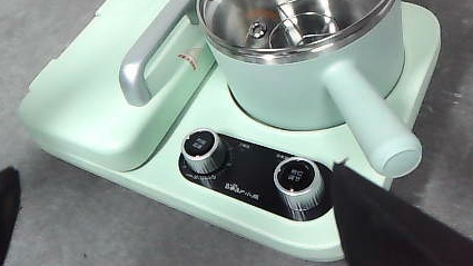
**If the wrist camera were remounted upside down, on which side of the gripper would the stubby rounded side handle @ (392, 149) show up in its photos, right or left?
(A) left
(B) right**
(A)

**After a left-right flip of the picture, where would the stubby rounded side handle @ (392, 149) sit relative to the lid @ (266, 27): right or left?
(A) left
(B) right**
(A)

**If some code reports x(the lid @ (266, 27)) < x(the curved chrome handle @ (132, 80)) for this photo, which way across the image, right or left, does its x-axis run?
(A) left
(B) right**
(A)

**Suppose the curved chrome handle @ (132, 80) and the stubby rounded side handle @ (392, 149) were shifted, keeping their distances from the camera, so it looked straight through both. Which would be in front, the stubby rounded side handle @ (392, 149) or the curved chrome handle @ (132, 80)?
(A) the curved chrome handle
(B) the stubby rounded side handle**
(B)

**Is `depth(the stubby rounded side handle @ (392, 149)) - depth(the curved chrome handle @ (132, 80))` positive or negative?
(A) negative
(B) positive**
(A)

